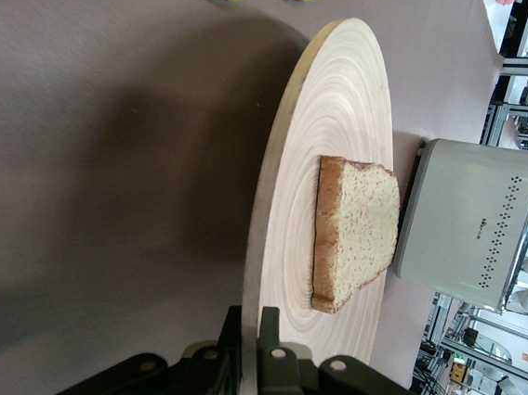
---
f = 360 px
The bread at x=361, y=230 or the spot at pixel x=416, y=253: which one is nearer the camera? That's the bread at x=361, y=230.
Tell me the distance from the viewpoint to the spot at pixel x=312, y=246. 23.4 cm, roughly.
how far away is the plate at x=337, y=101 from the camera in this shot Looks like 23.4 cm.
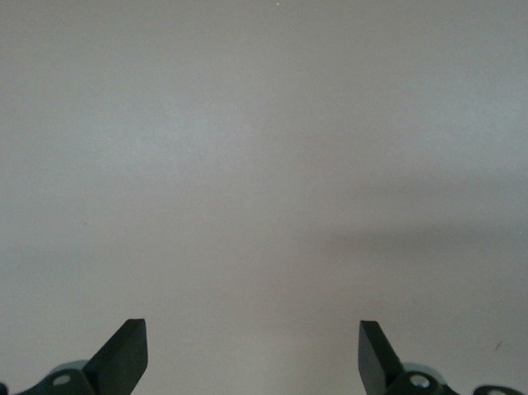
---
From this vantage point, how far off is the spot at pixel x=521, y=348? Roughly 59.9 cm.
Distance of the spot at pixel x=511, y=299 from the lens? Around 59.1 cm.
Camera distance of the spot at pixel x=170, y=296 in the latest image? I'd estimate 63.6 cm.
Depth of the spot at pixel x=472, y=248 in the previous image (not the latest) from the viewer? 51.9 cm.
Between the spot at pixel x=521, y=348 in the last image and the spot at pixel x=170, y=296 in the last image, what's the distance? It comes to 61.8 cm.
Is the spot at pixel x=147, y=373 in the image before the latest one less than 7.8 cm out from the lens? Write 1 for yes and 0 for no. 0
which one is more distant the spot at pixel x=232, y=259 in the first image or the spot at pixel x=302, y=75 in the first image The spot at pixel x=232, y=259 in the first image is further.
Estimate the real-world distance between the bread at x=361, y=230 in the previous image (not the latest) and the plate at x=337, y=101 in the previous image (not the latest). roughly 9.4 cm
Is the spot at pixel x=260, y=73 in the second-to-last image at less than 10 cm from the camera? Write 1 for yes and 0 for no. 0
